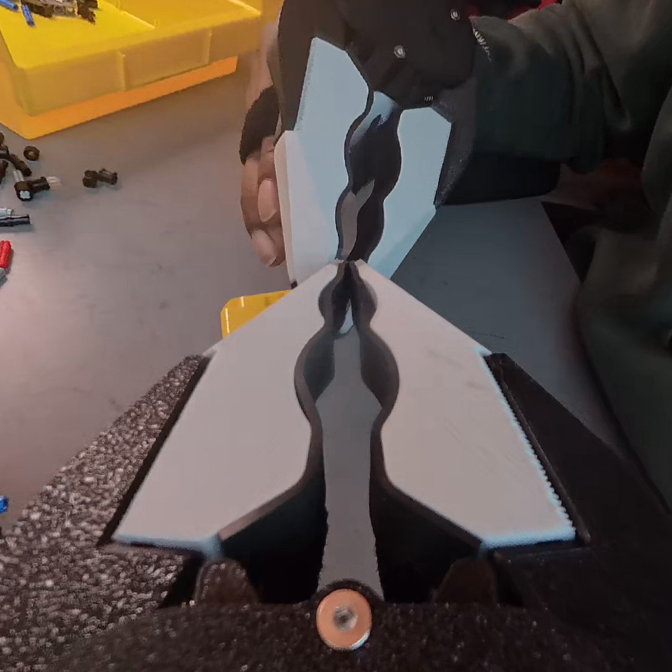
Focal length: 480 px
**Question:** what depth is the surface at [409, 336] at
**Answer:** 102 mm

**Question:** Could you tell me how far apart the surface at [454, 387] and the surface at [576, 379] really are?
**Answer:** 207 mm

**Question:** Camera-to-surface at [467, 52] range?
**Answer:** 197 mm

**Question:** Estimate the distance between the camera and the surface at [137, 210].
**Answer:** 271 mm

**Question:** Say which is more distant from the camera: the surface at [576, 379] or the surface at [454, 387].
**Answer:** The surface at [576, 379]

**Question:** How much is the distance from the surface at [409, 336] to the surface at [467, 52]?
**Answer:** 160 mm

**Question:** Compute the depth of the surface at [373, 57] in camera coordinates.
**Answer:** 181 mm

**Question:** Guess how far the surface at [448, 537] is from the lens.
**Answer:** 67 mm

